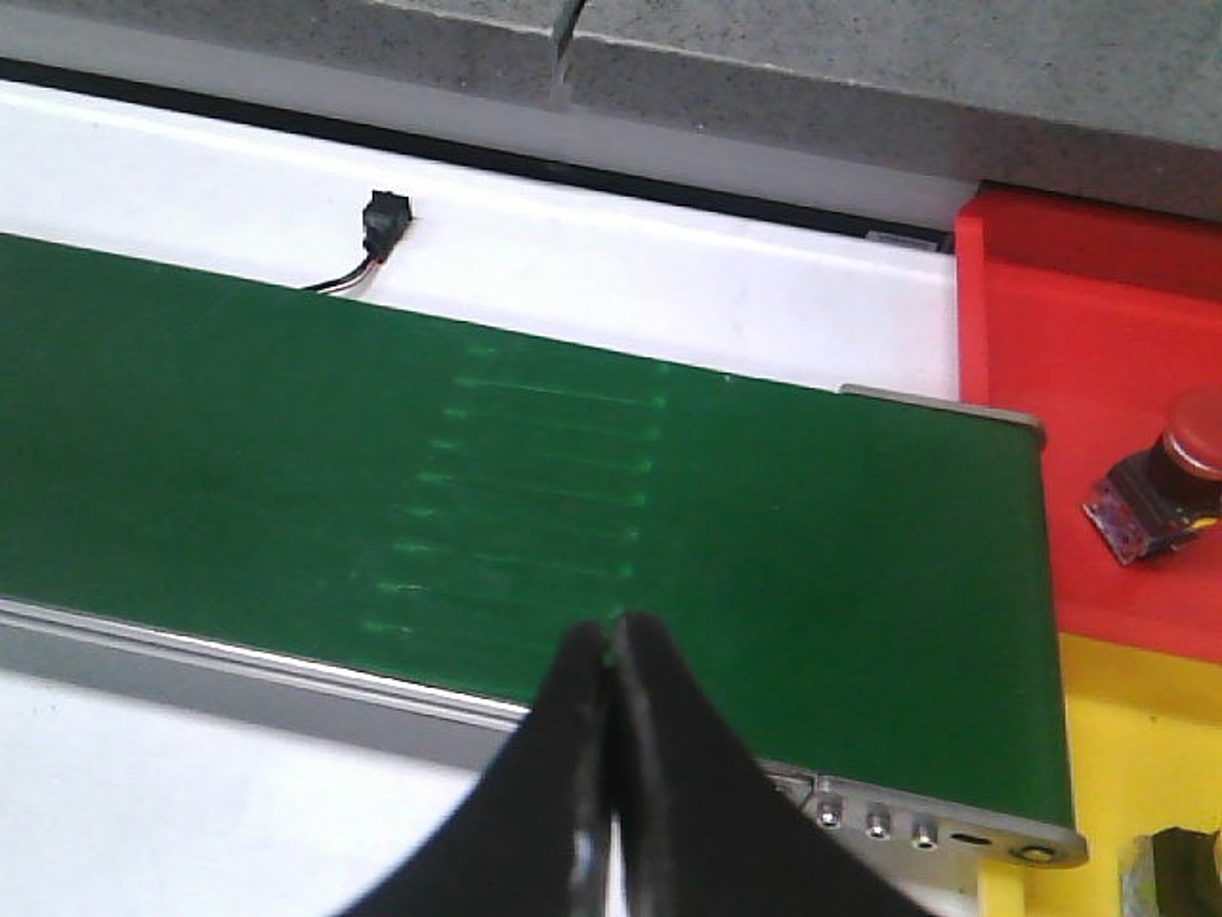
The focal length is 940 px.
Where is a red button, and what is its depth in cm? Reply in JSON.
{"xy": [1194, 430], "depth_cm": 35.5}
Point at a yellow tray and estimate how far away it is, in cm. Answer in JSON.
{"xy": [1142, 707], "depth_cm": 36.5}
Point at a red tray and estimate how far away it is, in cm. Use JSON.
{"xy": [1089, 300], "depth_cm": 50.1}
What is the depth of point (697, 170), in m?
0.519
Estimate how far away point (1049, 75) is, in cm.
45.6
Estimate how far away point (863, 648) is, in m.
0.303
